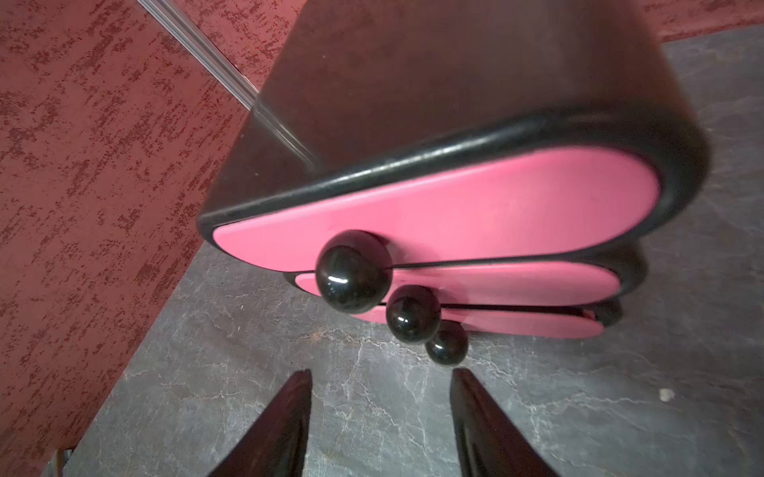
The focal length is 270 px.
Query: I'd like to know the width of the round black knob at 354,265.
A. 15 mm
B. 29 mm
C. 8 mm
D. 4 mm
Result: B. 29 mm
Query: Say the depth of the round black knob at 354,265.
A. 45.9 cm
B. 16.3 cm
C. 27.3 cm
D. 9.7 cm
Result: D. 9.7 cm
